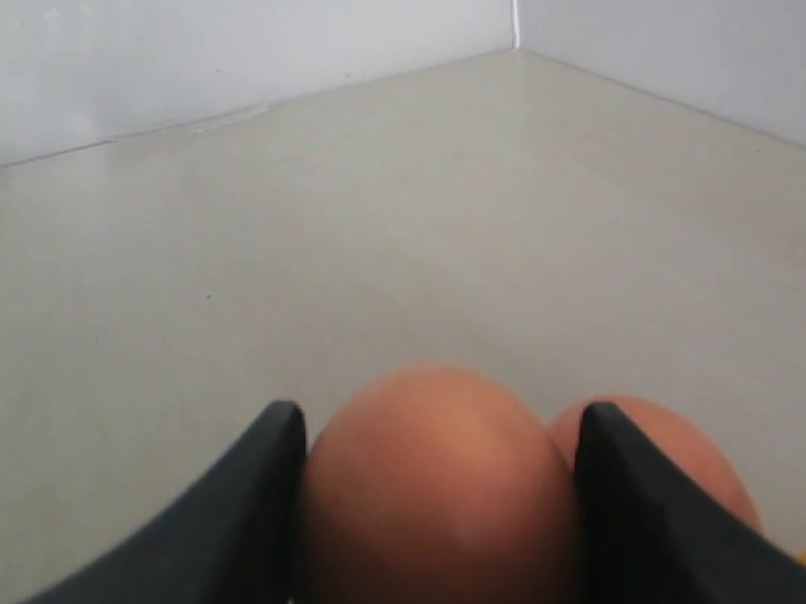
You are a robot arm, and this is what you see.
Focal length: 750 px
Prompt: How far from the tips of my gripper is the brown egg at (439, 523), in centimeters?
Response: 3.1 cm

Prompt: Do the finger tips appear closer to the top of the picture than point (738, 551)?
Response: yes

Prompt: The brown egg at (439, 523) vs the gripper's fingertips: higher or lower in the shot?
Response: lower

